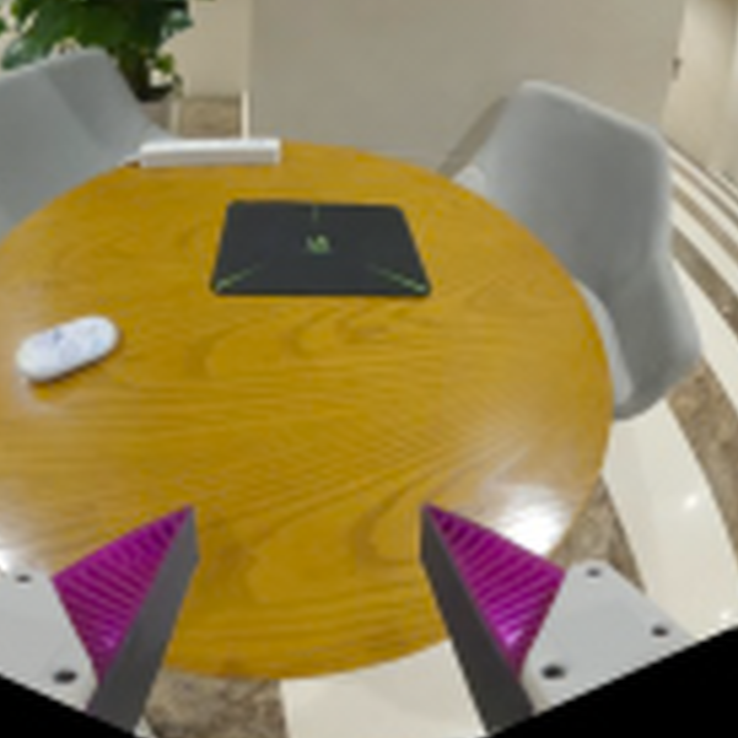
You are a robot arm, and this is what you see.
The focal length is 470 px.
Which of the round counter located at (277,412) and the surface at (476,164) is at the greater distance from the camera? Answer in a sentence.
Between the round counter located at (277,412) and the surface at (476,164), the one lying at greater depth is the surface at (476,164).
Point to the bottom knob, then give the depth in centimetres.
I don't see the bottom knob anywhere in the frame.
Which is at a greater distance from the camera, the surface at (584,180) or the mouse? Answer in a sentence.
Comparing the surface at (584,180) with the mouse, the object at greater depth is the surface at (584,180).
